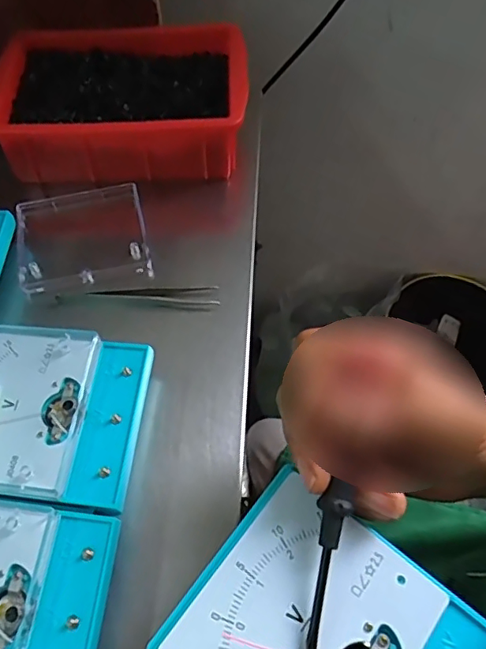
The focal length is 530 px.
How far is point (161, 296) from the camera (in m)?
0.372
